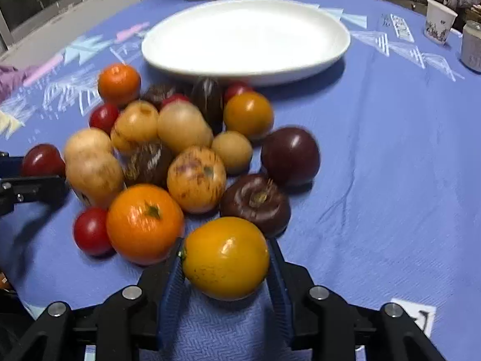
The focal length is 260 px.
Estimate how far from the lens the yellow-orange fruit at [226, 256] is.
Approximately 9.2 cm.
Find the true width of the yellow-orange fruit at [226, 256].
Approximately 3.5 cm.
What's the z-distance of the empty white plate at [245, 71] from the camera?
Approximately 19.7 cm.
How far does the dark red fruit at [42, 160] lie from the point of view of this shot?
Approximately 15.5 cm.
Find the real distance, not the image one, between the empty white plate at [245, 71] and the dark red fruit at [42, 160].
Approximately 17.7 cm.
